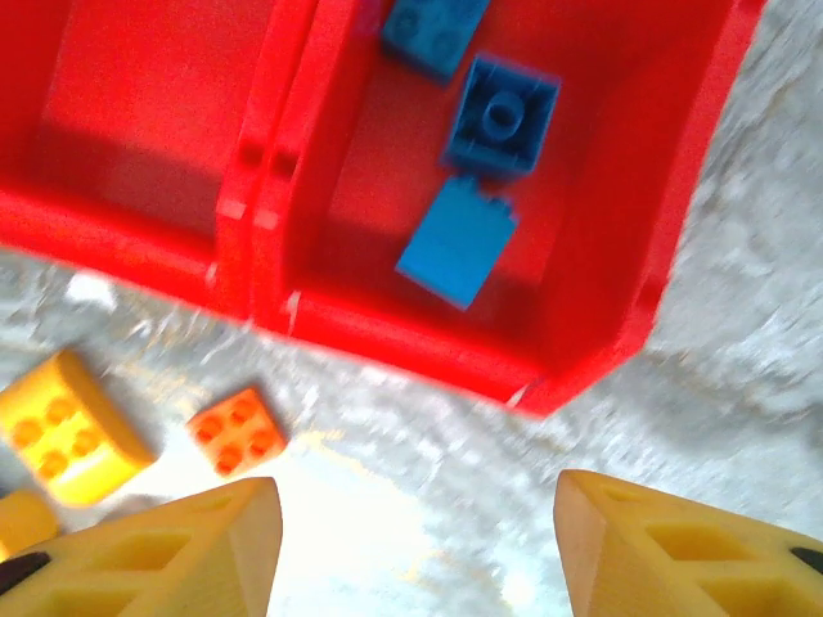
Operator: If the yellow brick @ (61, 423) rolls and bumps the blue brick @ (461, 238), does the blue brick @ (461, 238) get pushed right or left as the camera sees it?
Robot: Right
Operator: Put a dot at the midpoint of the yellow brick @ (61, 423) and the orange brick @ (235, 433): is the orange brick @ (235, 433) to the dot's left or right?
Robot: Right
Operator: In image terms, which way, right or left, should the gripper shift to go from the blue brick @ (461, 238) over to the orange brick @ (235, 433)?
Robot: Left
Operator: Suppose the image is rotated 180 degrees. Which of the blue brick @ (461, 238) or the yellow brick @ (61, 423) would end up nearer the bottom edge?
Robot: The blue brick
